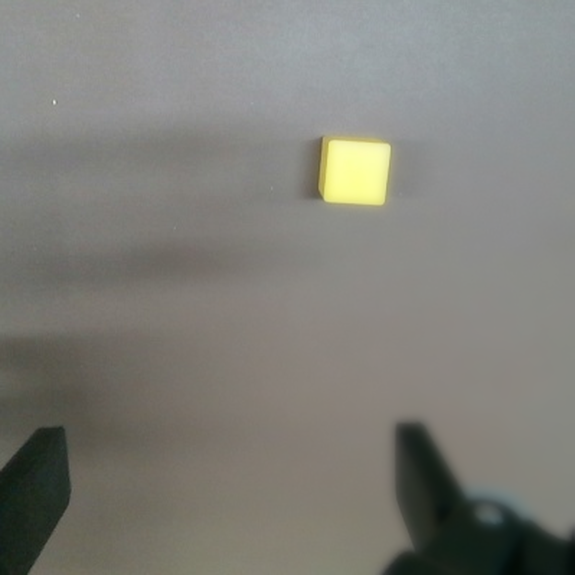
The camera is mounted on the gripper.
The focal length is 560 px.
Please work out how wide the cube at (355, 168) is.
0.056 m
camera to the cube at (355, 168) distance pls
0.442 m
